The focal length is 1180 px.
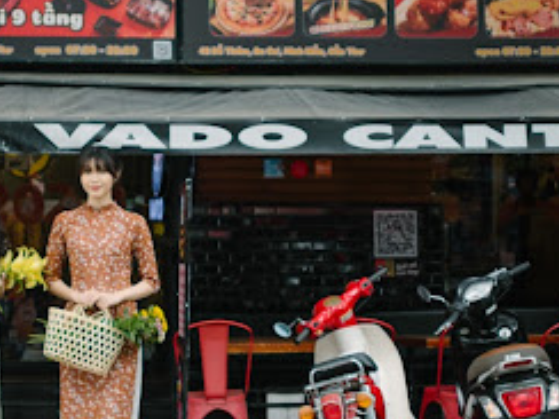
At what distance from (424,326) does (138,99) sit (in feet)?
10.8

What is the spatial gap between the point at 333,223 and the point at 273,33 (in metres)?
1.71

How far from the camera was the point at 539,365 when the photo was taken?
6.68 m

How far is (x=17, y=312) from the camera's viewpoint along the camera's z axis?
9.41 m

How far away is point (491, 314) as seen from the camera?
718cm

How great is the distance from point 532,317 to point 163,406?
3.11 metres

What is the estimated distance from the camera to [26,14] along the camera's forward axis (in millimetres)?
8392

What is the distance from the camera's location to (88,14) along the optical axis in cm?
849

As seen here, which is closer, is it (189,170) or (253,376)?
(189,170)

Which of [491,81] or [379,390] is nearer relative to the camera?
[379,390]

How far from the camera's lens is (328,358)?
690 cm

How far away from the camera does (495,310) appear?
23.7ft

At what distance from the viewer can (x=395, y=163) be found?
31.9 ft

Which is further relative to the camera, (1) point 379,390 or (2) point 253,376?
(2) point 253,376

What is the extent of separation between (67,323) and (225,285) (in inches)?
120

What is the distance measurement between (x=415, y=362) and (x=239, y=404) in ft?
6.04

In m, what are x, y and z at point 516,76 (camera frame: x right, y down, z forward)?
(1.77, -1.00, 8.98)

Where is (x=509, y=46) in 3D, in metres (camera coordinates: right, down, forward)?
(1.74, -1.24, 9.08)

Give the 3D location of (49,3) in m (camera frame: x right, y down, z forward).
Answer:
(-1.68, -1.50, 8.44)

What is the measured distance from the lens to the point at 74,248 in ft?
21.7

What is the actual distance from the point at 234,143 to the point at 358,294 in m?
1.20
